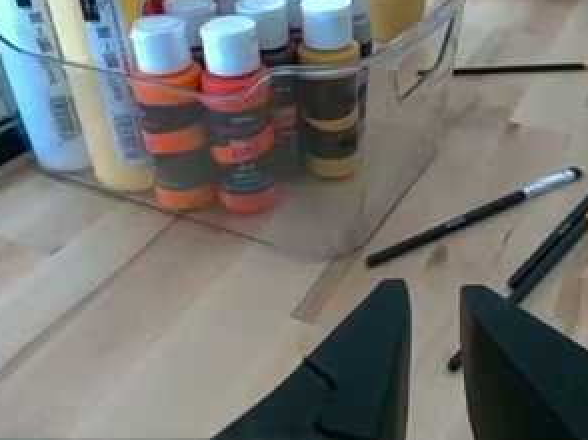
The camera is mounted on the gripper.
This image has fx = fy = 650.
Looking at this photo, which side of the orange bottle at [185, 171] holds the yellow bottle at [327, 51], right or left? right
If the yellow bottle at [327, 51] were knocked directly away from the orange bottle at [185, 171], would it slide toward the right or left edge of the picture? right
